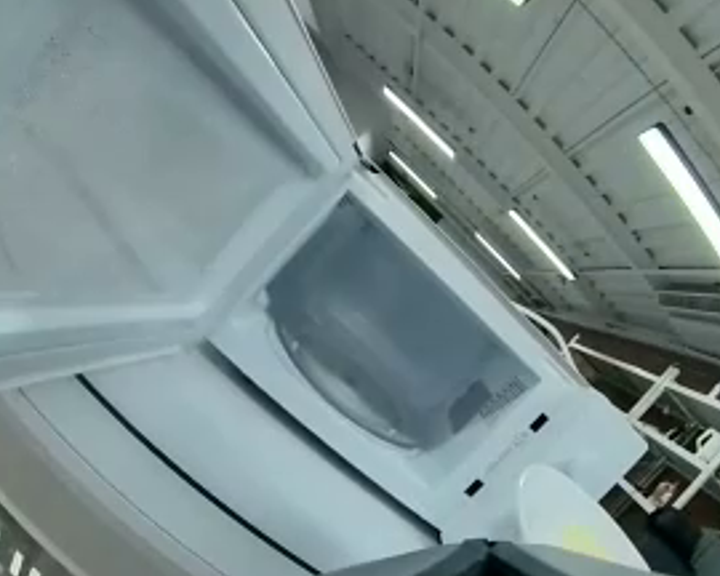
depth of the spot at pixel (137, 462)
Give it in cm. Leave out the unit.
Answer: 24.7
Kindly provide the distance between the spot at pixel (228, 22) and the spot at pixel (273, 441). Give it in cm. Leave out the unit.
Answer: 33.0
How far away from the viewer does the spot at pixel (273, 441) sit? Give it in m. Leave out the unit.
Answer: 0.373
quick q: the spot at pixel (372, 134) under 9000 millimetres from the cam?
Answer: Yep.
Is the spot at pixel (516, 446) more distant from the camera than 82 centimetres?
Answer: Nope.
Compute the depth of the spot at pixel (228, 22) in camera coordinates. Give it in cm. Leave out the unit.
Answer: 16.3
